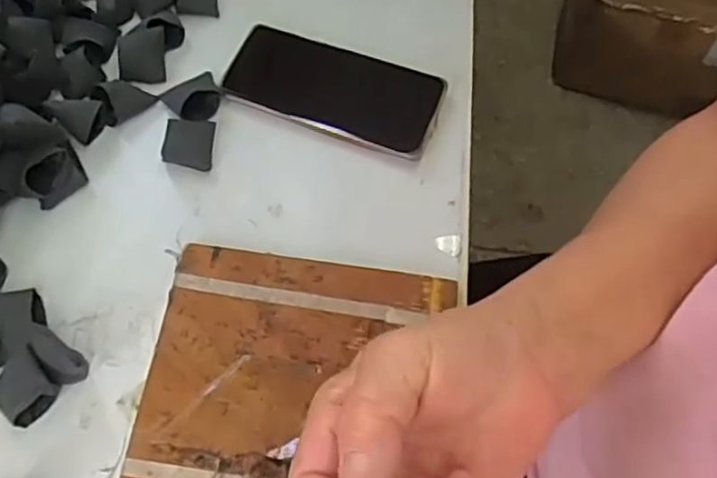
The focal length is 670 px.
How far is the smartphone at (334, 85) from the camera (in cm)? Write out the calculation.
Edge pixels: (231, 61), (433, 122)
Actual span parallel to the image plane ≈ 15.9 cm
Span in the image = √((433 − 231)² + (122 − 61)²) = 211 px
Depth = focal length × actual span / span in the image = 670 × 15.9 / 211 = 50.5 cm
